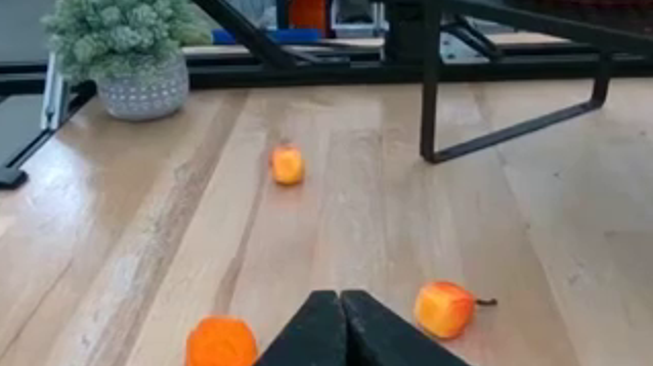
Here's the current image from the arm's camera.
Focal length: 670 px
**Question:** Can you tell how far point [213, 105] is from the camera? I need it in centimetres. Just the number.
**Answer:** 70.0

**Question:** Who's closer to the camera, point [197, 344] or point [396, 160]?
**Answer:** point [197, 344]

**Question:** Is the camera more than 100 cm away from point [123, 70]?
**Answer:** No.

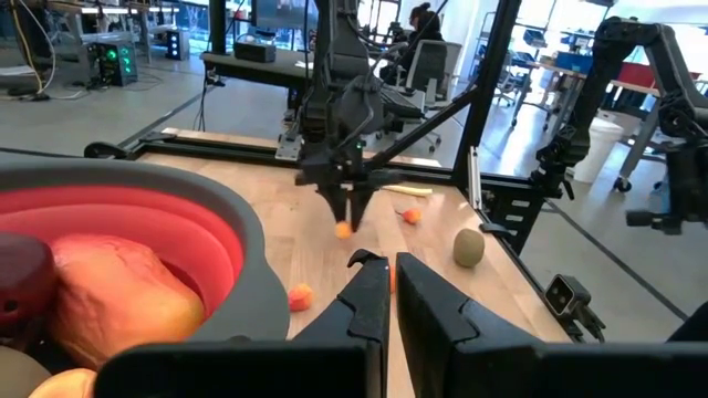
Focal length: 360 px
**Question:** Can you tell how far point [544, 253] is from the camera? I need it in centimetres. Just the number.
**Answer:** 235.8

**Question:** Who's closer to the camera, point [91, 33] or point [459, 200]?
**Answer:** point [459, 200]

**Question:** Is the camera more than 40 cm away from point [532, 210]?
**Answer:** Yes.

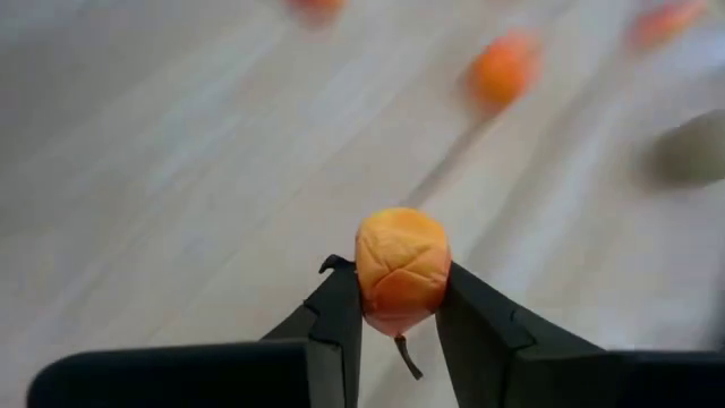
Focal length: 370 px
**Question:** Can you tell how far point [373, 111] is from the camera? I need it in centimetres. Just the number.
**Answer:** 22.3

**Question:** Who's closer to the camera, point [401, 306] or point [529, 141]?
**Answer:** point [401, 306]

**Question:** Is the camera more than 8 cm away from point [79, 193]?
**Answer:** Yes.

